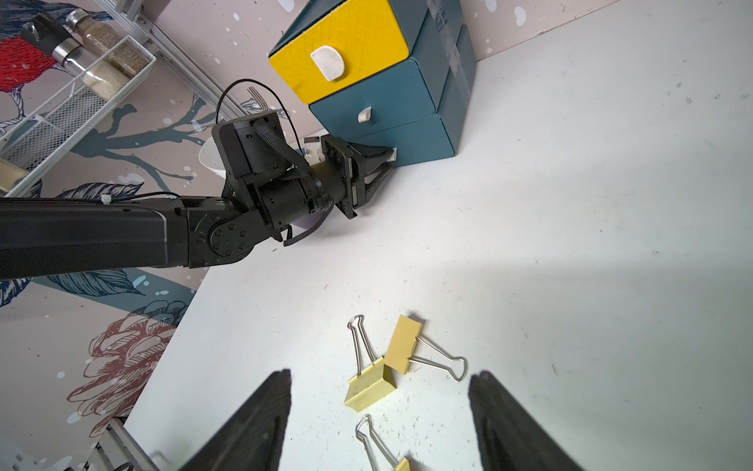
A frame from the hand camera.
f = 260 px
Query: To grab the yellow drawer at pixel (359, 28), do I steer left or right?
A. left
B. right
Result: A
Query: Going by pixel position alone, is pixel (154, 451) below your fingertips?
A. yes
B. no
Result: A
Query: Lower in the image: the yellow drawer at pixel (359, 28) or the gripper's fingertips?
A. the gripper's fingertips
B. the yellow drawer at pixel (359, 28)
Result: A
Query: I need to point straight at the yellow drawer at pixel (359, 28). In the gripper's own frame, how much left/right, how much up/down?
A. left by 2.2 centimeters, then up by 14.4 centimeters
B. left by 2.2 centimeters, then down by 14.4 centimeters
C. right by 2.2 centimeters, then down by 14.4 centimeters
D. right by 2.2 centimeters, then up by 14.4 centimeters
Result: A
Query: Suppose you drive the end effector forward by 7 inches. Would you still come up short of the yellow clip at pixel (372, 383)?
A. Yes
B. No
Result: B
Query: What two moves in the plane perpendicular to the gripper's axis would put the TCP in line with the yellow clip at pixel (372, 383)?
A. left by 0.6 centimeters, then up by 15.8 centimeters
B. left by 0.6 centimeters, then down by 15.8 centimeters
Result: B
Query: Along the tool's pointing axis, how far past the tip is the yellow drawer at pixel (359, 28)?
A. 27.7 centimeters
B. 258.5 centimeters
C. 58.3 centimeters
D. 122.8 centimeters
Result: A
